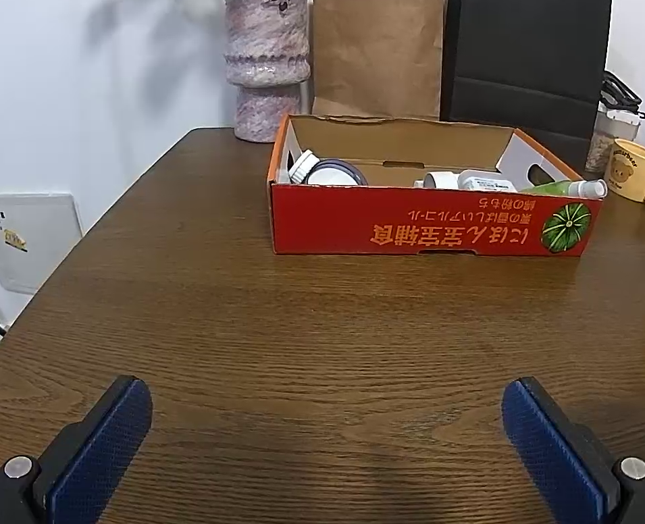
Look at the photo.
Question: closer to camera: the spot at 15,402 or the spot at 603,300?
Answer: The spot at 15,402

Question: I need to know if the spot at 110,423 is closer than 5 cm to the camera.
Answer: Nope

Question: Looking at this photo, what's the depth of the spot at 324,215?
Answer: 34.8 cm

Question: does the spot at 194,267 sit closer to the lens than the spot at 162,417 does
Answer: Nope

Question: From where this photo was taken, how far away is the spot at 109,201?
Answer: 83.0 cm

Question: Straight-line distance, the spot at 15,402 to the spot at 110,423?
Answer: 22.5 cm

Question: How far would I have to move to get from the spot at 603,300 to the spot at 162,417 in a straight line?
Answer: 37.9 cm

